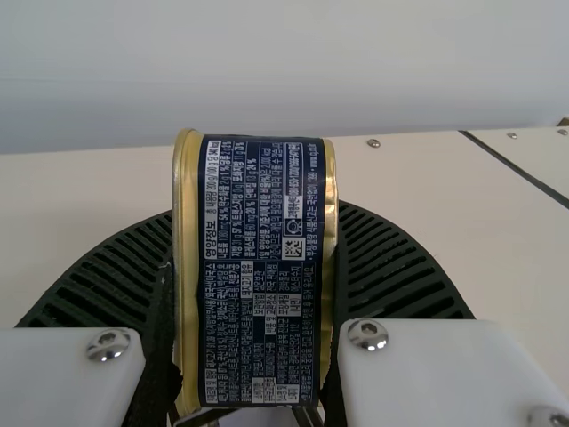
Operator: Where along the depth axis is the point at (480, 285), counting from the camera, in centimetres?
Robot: 25.4
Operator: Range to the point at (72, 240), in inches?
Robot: 8.1
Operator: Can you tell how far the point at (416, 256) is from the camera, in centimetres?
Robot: 9.7
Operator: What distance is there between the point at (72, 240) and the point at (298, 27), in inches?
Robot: 10.3
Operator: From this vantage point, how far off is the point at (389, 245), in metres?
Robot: 0.102
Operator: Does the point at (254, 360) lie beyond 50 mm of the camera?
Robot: Yes
